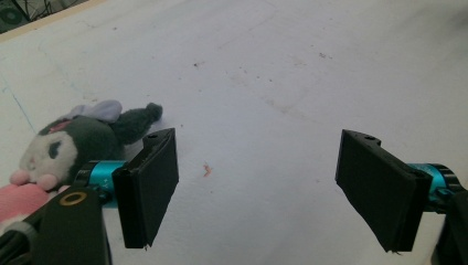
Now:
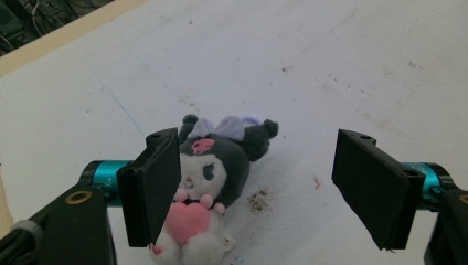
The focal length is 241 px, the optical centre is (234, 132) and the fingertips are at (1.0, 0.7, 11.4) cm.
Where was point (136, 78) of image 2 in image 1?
[44, 79]
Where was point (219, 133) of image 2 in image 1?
[87, 114]
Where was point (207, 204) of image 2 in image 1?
[45, 185]
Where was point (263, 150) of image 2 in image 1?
[136, 132]
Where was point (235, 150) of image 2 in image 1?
[95, 128]
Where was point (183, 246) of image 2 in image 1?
out of view
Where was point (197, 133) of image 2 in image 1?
[65, 115]
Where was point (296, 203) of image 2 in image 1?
[180, 192]
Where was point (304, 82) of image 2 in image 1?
[213, 75]
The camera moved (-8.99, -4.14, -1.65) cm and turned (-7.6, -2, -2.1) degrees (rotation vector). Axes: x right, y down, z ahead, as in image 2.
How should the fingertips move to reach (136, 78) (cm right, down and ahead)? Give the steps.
In image 1: (44, 79)
Lens distortion: small
Corrected for the turn = (44, 79) rotated by (7.6, 2, 2.1) degrees = (53, 39)
Shift in x = 53 − 136 = -83 px
Pixels from centre = 53 − 234 = -181 px
Depth = (focal length × move right − pixels from centre × move ahead) / shift = (241 × (-8.99) − (-181) × (-1.65)) / (-83) = (-2166.59 − 298.65) / (-83) = -2465.24 / (-83) = 29.7 cm
Right of the camera = (x − centre x) × depth / focal length = (136 − 234) × 29.7 / 241 = -12.1 cm
Down from the camera = (y − centre y) × depth / focal length = (78 − 132) × 29.7 / 241 = -6.7 cm
Offset = (right, down, depth) − fingertips = (-12.1, -6.7, 29.7) − (1.0, 0.7, 11.4) = (-13.1, -7.4, 18.3) cm
Between the fingers? no
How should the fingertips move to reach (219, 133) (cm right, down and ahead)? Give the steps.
In image 1: (87, 114)
Lens distortion: small
Corrected for the turn = (87, 114) rotated by (7.6, 2, 2.1) degrees = (97, 77)
Shift in x = 97 − 219 = -122 px
Pixels from centre = 97 − 234 = -137 px
Depth = (focal length × move right − pixels from centre × move ahead) / shift = (241 × (-8.99) − (-137) × (-1.65)) / (-122) = (-2166.59 − 226.05) / (-122) = -2392.64 / (-122) = 19.6 cm
Right of the camera = (x − centre x) × depth / focal length = (219 − 234) × 19.6 / 241 = -1.2 cm
Down from the camera = (y − centre y) × depth / focal length = (133 − 132) × 19.6 / 241 = 0.1 cm
Offset = (right, down, depth) − fingertips = (-1.2, 0.1, 19.6) − (1.0, 0.7, 11.4) = (-2.2, -0.6, 8.2) cm
Between the fingers? no
